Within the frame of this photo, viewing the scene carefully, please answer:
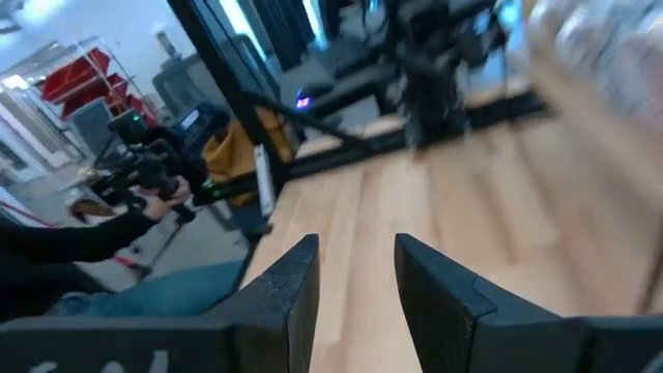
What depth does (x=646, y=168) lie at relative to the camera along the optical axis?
9.96 inches

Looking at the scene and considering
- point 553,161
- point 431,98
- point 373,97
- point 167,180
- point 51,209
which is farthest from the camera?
point 51,209

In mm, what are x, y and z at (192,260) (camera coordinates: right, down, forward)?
(-943, 495, 2308)

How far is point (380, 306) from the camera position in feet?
1.400

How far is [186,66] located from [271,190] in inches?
36.78

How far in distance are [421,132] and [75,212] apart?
3.033 meters

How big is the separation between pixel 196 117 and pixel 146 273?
196.1cm

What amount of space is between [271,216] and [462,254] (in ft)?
1.314

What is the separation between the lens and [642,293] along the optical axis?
320 mm

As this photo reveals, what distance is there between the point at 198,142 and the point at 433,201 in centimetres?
64.3

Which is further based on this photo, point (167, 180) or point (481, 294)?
point (167, 180)

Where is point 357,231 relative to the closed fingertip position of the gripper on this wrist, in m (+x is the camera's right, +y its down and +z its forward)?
(0.039, 0.052, 0.450)

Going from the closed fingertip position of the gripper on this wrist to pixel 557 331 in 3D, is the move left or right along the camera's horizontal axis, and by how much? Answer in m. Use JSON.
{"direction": "right", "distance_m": 0.017}

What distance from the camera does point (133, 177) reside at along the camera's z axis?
665mm

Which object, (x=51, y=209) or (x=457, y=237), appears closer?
(x=457, y=237)

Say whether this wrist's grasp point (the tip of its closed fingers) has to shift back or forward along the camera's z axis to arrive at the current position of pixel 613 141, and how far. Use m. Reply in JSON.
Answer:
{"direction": "forward", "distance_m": 0.180}

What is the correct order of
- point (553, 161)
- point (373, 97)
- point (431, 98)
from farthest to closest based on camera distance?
point (373, 97)
point (431, 98)
point (553, 161)

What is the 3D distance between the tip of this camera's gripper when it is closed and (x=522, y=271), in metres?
0.359

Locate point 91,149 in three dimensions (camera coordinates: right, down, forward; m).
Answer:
(-1.743, -0.289, 2.440)

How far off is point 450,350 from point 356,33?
1.350 m

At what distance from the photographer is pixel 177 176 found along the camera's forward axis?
2.507 feet

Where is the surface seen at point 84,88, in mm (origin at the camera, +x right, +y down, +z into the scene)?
(-3390, -1396, 4599)

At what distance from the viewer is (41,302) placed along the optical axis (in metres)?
0.687

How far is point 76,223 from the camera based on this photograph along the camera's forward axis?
8.978ft

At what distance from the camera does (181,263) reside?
2.329m

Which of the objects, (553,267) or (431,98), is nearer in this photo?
(553,267)

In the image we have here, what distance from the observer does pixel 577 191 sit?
0.443m
